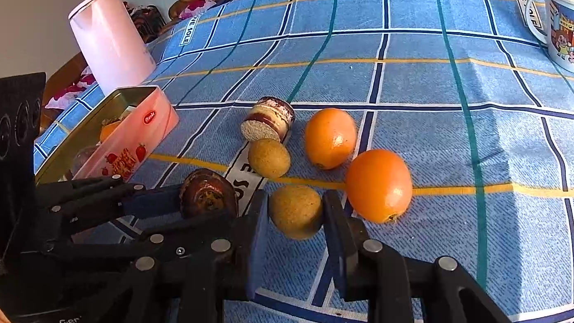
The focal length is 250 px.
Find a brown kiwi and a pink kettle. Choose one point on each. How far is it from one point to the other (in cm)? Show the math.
Brown kiwi: at (297, 210), depth ~ 10.6 cm
Pink kettle: at (109, 37), depth ~ 36.2 cm
Difference across the image ~ 40.9 cm
Depth difference = 36.2 - 10.6 = 25.6 cm
Straight-line distance = sqrt(difference across the image**2 + depth difference**2) = sqrt(40.9**2 + 25.6**2) = 48.3 cm
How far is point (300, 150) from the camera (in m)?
0.185
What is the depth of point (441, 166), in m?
0.137
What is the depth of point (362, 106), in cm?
20.2
